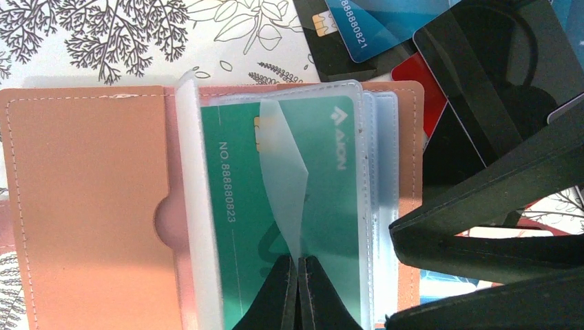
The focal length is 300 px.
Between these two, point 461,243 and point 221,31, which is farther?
point 221,31

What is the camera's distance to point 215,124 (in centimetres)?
9.3

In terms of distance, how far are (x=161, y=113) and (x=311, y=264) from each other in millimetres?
76

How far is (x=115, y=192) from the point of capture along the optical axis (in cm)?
11.1

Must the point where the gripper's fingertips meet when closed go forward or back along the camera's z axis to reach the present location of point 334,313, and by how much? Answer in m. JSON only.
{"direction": "back", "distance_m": 0.037}

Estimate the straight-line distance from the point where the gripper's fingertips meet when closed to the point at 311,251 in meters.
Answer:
0.008

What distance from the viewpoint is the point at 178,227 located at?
4.46 inches

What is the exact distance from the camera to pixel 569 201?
0.431 feet

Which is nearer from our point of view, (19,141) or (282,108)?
(282,108)

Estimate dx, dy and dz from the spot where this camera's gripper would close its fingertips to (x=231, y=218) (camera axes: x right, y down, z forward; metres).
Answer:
(-0.022, -0.017, 0.003)

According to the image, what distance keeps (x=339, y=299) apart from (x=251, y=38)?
9.8 cm

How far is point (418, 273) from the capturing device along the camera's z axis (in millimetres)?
126

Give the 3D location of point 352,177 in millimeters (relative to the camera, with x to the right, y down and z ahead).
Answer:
(18, 4, 90)

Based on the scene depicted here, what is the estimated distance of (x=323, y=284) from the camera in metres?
0.070

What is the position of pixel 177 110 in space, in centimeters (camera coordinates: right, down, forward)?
(-4.2, -2.0, 10.8)

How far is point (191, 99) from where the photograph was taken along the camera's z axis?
9.9cm

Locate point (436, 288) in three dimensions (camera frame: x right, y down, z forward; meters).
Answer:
(0.064, 0.055, 0.131)

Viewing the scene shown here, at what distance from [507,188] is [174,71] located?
11.8 cm

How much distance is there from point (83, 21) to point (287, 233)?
0.364 feet

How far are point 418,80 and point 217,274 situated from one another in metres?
0.107

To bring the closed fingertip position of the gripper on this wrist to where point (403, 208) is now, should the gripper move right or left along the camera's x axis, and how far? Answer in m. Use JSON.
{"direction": "right", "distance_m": 0.039}

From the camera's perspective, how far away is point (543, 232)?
0.132 metres

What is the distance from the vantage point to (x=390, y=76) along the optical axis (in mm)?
121

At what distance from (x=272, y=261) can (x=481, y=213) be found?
0.064m
